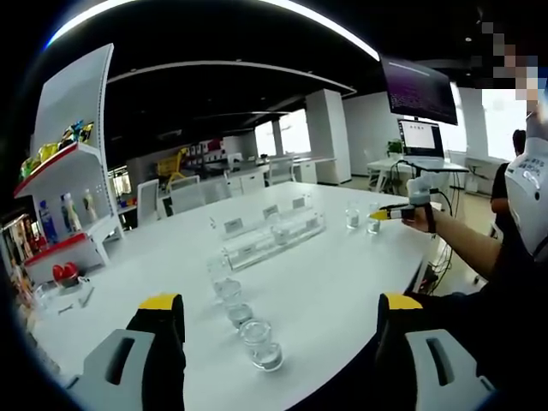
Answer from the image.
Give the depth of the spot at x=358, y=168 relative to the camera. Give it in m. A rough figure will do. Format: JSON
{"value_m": 5.14}

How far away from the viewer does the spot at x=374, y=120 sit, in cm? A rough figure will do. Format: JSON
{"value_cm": 422}

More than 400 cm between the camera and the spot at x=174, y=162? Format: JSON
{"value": false}

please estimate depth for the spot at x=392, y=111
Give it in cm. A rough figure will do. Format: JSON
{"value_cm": 68}

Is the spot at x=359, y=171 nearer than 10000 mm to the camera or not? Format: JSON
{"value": true}

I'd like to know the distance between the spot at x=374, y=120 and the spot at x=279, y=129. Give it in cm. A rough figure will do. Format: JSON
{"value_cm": 300}

